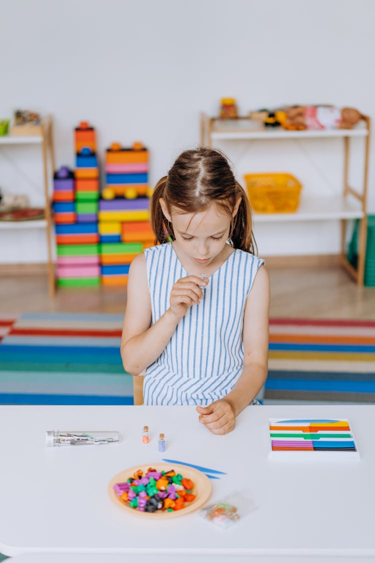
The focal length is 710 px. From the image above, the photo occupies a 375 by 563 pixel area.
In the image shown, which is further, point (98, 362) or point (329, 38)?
point (329, 38)

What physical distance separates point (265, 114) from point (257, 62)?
0.95ft

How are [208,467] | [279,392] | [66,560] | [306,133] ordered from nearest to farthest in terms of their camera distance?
1. [66,560]
2. [208,467]
3. [279,392]
4. [306,133]

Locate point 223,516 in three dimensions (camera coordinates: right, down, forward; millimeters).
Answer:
(46, 301, 904)

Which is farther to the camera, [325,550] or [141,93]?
[141,93]

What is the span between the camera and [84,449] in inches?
42.6

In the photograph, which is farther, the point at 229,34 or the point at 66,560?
the point at 229,34

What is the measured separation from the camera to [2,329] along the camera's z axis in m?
3.01

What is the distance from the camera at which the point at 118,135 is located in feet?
11.9

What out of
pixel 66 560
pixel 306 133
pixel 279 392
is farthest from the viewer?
pixel 306 133

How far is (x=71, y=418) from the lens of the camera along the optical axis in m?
1.18

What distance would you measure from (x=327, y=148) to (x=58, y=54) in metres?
1.46

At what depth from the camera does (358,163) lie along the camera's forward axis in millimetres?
3750

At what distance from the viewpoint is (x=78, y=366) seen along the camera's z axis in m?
2.67

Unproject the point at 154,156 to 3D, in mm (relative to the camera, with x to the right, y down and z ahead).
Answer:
(-169, -644, 3652)

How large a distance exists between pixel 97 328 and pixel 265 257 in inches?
48.6

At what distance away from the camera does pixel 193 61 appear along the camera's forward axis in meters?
3.54

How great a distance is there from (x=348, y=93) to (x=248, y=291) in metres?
2.50

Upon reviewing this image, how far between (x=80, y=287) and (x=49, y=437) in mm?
2544

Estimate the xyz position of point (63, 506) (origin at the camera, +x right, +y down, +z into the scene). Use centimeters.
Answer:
(-16, 30, 93)

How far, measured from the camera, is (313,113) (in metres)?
3.36

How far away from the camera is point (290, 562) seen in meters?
0.84

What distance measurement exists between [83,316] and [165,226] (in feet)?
5.38
